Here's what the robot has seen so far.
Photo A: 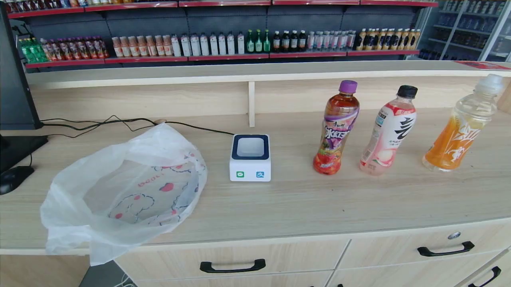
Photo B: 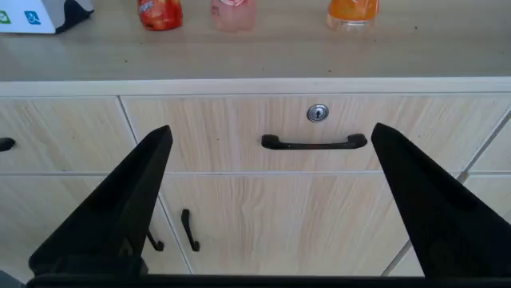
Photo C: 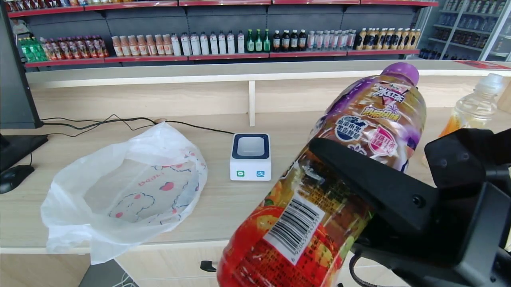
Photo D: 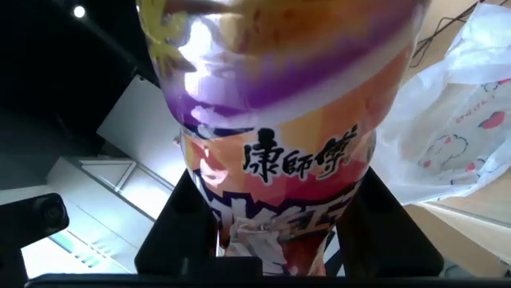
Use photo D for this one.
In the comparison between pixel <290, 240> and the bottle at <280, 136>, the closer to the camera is the bottle at <280, 136>.
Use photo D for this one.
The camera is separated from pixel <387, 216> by 7.9 centimetres.
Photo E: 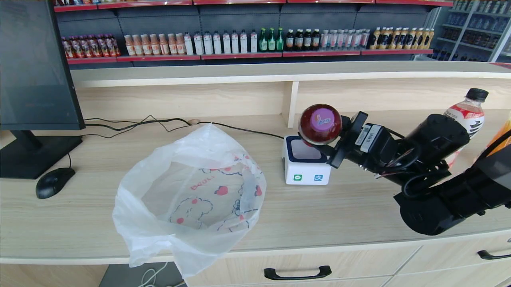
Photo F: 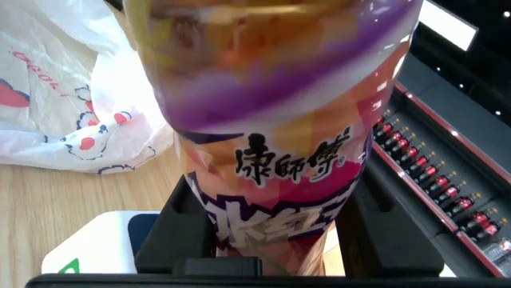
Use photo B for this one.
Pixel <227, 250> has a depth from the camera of 58.7 centimetres.
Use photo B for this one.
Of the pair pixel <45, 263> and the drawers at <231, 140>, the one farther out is the drawers at <231, 140>.
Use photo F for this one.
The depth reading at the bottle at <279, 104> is 5.2 centimetres.
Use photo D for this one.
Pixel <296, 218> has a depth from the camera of 7.6 centimetres.
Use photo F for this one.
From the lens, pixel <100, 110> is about 30.1 centimetres away.
